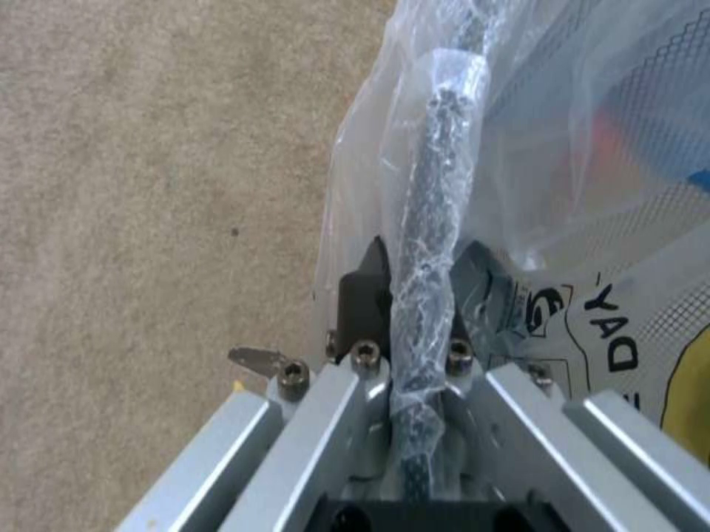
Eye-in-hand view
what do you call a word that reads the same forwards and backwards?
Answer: it's called a palindrome, like 'level'.
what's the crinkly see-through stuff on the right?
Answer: clear plastic, like a bag
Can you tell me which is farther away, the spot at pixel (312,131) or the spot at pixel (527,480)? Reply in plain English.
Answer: The spot at pixel (312,131).
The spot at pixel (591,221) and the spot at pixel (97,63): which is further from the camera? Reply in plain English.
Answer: The spot at pixel (97,63), it's more distant.
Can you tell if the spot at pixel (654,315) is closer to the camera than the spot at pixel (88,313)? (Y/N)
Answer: Y
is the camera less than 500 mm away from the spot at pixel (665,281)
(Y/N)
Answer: Y
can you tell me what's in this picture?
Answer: a metal gripper is over a beige carpet with its jaws around some bunched-up clear plastic, next to a mesh surface and some printed lettering.
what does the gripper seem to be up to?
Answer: it looks like it's grabbing or handling a clear plastic bag.
